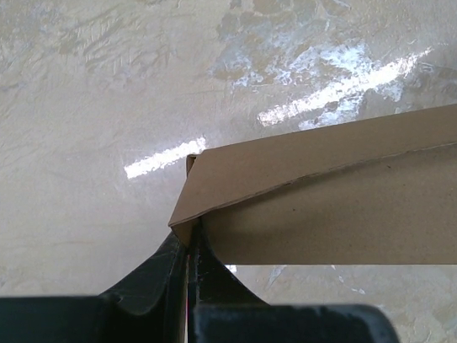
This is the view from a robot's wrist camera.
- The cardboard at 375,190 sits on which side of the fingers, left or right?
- Right.
